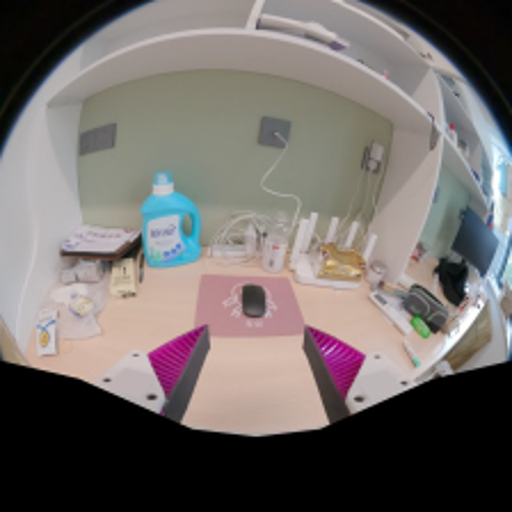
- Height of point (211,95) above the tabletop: 511 millimeters
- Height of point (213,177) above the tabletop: 247 millimeters
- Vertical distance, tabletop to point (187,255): 33 millimeters
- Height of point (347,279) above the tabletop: 43 millimeters
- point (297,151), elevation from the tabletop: 361 millimeters
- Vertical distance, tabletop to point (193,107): 469 millimeters
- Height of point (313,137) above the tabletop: 420 millimeters
